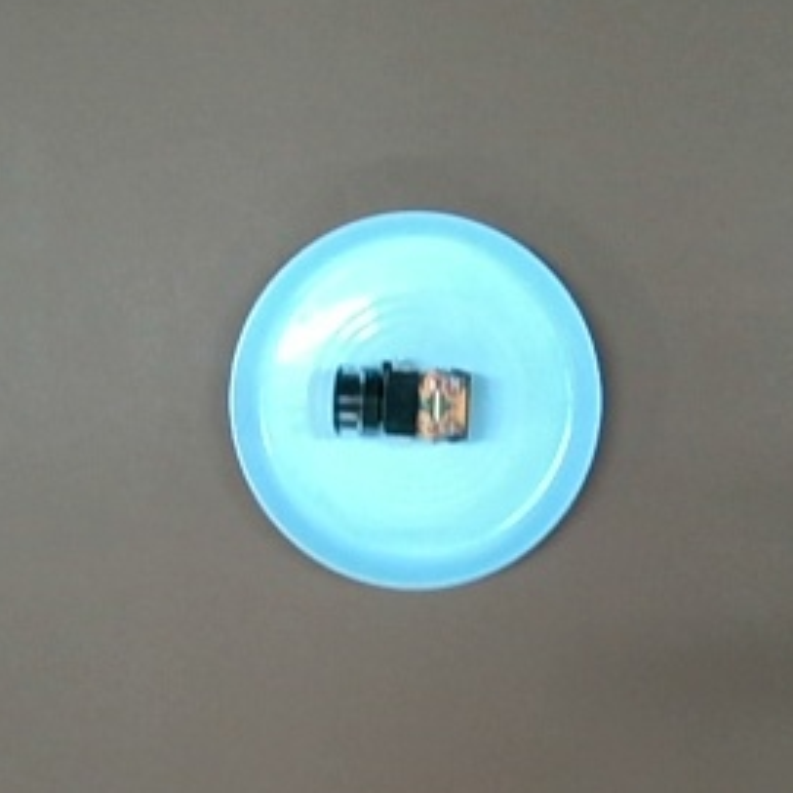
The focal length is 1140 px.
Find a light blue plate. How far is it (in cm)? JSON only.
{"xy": [411, 288], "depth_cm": 56.3}
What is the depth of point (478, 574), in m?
0.575
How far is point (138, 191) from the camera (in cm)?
57.4
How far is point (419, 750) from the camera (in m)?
0.611
